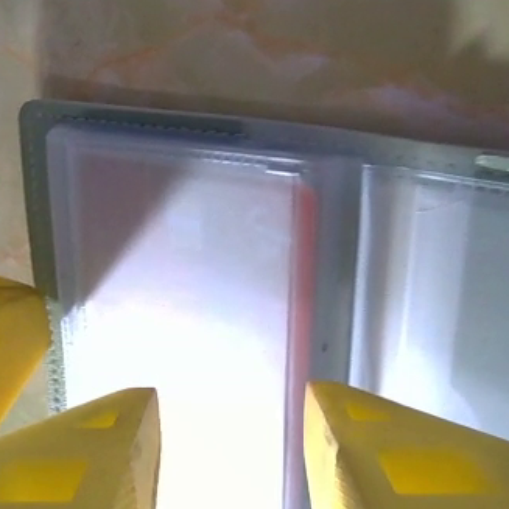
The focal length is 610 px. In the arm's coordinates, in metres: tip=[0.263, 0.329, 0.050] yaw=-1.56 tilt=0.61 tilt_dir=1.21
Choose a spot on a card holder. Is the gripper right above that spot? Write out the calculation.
Card holder: pixel (498, 316)
Spot straight below the gripper: (302, 346)
Gap right in the image ~ 0.032 m
Gap up in the image ~ 0.012 m
Image right, in the arm's axes = (cos(yaw), sin(yaw)) = (cos(-1.56), sin(-1.56)) = (0.011, -1.000)
Image up, in the arm's axes = (-sin(yaw), cos(yaw)) = (1.000, 0.011)
Move = gap right * image right + gap up * image up = 0.032 * (0.011, -1.000) + 0.012 * (1.000, 0.011) = (0.012, -0.032) m
Goal = tip + move = (0.263, 0.329) + (0.012, -0.032) = (0.275, 0.297) m
Distance to move = sqrt(0.012**2 + (-0.032)**2) = 0.034 m
Lined up (within 0.02 m)? 0.034 >= 0.02, so no
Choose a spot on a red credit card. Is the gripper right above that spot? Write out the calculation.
Red credit card: pixel (302, 254)
Spot straight below the gripper: (302, 346)
Gap right in the image ~ 0.000 m
Gap up in the image ~ 0.019 m
Image right, in the arm's axes = (cos(yaw), sin(yaw)) = (cos(-1.56), sin(-1.56)) = (0.011, -1.000)
Image up, in the arm's axes = (-sin(yaw), cos(yaw)) = (1.000, 0.011)
Move = gap right * image right + gap up * image up = 0.000 * (0.011, -1.000) + 0.019 * (1.000, 0.011) = (0.019, 0.000) m
Goal = tip + move = (0.263, 0.329) + (0.019, 0.000) = (0.282, 0.329) m
Distance to move = sqrt(0.019**2 + 0.000**2) = 0.019 m
Lined up (within 0.02 m)? 0.019 < 0.02, so yes
